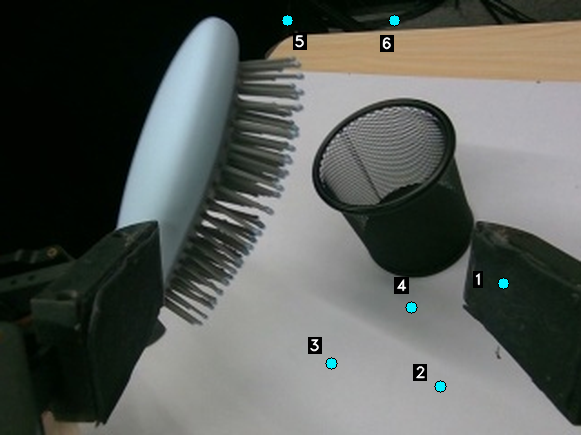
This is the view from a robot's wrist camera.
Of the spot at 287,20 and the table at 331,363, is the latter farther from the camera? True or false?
False
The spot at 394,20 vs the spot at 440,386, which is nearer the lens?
The spot at 440,386
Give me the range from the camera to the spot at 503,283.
0.085 m
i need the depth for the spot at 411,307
0.285 m
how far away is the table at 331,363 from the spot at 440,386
0.076 m
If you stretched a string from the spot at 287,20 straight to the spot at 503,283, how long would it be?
1.514 m
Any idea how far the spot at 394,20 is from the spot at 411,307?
1.570 m
